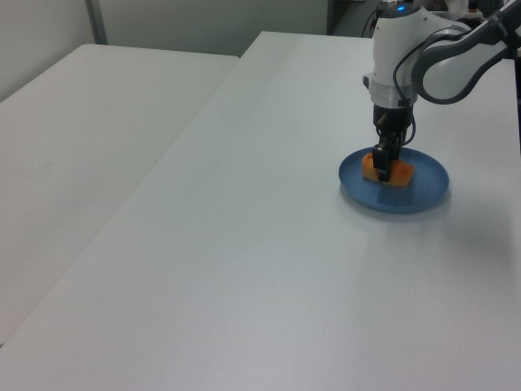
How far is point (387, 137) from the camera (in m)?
1.10
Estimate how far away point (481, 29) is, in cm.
85.8
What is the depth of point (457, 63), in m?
0.88
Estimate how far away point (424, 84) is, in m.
0.92
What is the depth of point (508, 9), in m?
0.84
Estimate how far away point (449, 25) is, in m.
0.97
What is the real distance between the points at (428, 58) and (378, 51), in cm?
12.4
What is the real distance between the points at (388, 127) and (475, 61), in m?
0.24
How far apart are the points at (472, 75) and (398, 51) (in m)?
0.14
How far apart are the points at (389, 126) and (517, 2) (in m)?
0.32
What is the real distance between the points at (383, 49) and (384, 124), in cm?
15.6
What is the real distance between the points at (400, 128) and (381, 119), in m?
0.04
